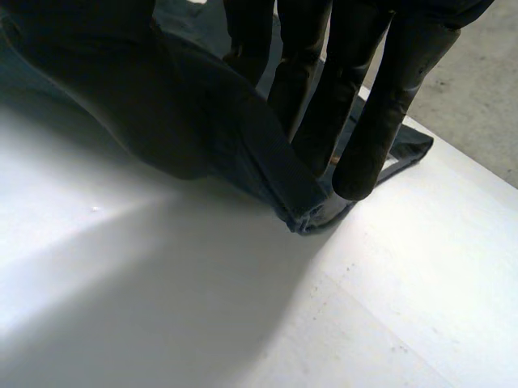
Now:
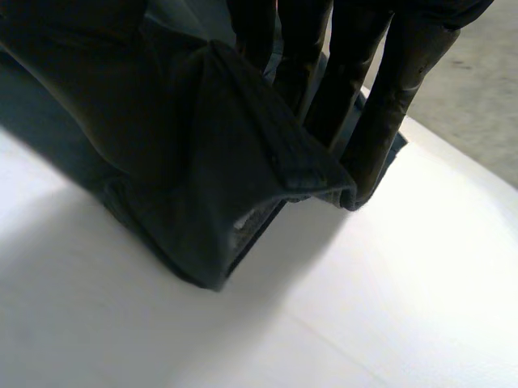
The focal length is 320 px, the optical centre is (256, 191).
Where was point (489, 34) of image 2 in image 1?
out of view
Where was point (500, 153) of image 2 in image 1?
out of view
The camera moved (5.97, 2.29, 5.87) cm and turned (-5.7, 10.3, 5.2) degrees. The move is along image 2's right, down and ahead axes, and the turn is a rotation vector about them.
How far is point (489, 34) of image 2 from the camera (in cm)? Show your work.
Match in image 1: out of view, so can't triangulate
Depth by eye ≈ 48.5 cm
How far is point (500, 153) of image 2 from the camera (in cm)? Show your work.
Match in image 1: out of view, so can't triangulate
Depth by eye ≈ 54.9 cm
